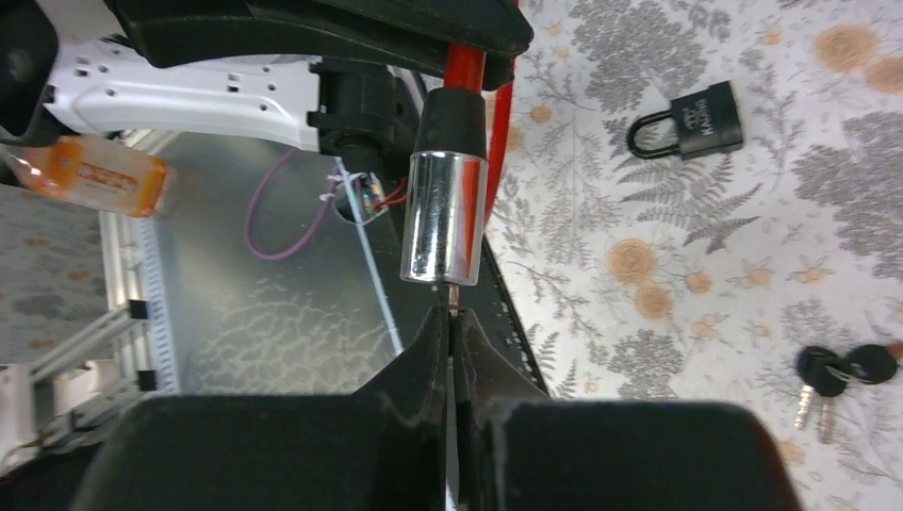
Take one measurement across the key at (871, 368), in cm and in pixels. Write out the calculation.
Actual size: about 2.9 cm
Opposite edges: (871, 385), (873, 344)
Apparent size = sqrt((873 - 871)^2 + (385 - 344)^2) = 41 px
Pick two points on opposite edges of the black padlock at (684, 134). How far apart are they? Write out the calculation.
Actual size: about 5.2 cm
Opposite edges: (675, 100), (690, 157)
Apparent size = sqrt((690 - 675)^2 + (157 - 100)^2) = 59 px
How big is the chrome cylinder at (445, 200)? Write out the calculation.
Actual size: about 4.0 cm
Opposite edges: (439, 284), (450, 151)
Apparent size = sqrt((450 - 439)^2 + (284 - 151)^2) = 133 px
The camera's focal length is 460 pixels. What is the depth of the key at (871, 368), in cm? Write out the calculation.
Distance = focal length * actual size / apparent size = 460 * 2.9 / 41 = 32.5 cm
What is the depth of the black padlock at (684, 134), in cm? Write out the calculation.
Distance = focal length * actual size / apparent size = 460 * 5.2 / 59 = 40.5 cm
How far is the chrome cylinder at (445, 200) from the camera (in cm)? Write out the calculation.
Distance = focal length * actual size / apparent size = 460 * 4.0 / 133 = 13.8 cm
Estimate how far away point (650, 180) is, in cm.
41.3
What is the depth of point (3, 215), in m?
1.728
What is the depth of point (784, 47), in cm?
38.6
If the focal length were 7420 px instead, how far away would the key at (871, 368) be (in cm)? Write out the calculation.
Distance = focal length * actual size / apparent size = 7420 * 2.9 / 41 = 524.8 cm
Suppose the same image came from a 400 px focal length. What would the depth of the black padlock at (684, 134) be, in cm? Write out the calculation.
Distance = focal length * actual size / apparent size = 400 * 5.2 / 59 = 35.3 cm
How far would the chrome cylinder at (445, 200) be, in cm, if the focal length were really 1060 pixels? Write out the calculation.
Distance = focal length * actual size / apparent size = 1060 * 4.0 / 133 = 31.9 cm
